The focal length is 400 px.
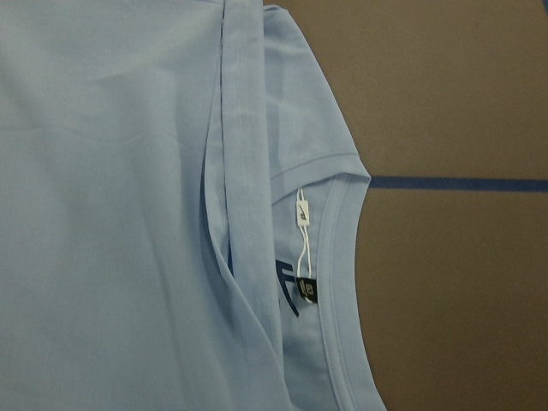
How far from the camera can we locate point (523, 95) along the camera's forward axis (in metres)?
0.327

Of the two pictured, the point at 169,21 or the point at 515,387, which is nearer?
the point at 515,387

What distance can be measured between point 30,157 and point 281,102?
18.8cm

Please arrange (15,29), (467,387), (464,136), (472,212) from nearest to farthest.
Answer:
(467,387) → (472,212) → (464,136) → (15,29)

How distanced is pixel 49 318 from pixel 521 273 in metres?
0.301

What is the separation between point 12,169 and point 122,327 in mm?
141

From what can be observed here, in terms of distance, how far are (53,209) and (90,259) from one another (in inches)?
1.81

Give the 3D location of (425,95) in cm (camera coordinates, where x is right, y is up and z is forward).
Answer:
(12.2, 8.9, 32.3)

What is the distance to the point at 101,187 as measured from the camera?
274 mm

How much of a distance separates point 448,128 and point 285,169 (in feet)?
0.442

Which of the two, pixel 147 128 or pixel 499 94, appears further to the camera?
pixel 499 94

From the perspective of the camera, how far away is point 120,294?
24.4 centimetres

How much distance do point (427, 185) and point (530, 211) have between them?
0.074 m

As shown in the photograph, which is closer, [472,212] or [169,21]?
[472,212]

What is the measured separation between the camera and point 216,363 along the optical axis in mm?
227

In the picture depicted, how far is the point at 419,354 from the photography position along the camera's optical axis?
239 millimetres

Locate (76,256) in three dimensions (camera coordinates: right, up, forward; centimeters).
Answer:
(-12.7, -3.3, 25.3)

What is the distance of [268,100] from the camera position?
31.2 cm

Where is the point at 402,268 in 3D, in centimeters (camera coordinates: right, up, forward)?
(8.4, -4.2, 26.1)

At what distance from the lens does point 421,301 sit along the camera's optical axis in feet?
0.828

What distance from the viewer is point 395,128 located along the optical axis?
0.308 metres

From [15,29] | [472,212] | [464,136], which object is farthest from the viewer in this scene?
[15,29]

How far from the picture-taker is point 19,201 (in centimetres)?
26.7
